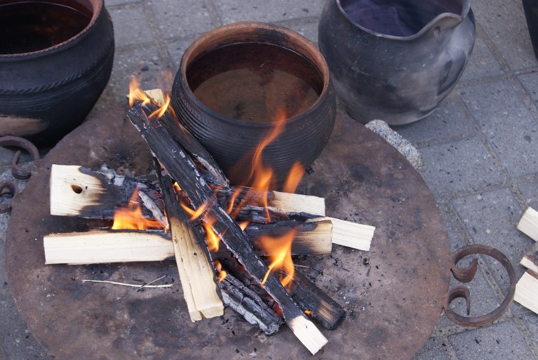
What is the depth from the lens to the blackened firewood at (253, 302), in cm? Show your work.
Edges: (219, 282), (279, 329)
Physical size across the view: about 29.3 cm
Size in pixels = sqrt((279 - 219)^2 + (329 - 282)^2) = 76 px
Focal length: about 560 px
Depth = focal length * physical size / size in pixels = 560 * 29.3 / 76 = 215.9 cm
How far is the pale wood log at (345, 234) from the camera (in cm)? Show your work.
Edges: (307, 221), (373, 235)
Physical size across the view: about 28.8 cm
Size in pixels = sqrt((373 - 307)^2 + (235 - 221)^2) = 67 px
Depth = focal length * physical size / size in pixels = 560 * 28.8 / 67 = 240.7 cm
